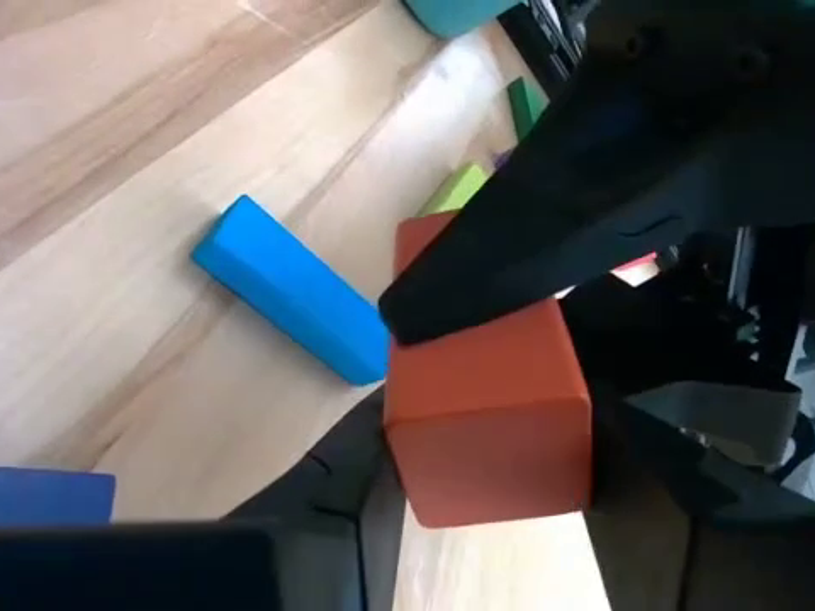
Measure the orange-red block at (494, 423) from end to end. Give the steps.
True span ≈ 2.9 cm
Endpoints: (392, 452), (589, 397)
Span in the image = √((589 − 392)² + (452 − 397)²) = 205 px
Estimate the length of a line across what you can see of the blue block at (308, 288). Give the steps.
True span ≈ 2.7 cm
Endpoints: (276, 326), (327, 267)
Span in the image = √((327 − 276)² + (326 − 267)²) = 78 px
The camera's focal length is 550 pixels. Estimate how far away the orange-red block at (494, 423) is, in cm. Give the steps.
Depth = focal length × true span / span in the image = 550 × 2.9 / 205 = 7.8 cm
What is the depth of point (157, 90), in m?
0.183
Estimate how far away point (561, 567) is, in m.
0.268
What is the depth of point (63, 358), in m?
0.137
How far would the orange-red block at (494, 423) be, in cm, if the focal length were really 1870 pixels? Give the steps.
Depth = focal length × true span / span in the image = 1870 × 2.9 / 205 = 26.5 cm
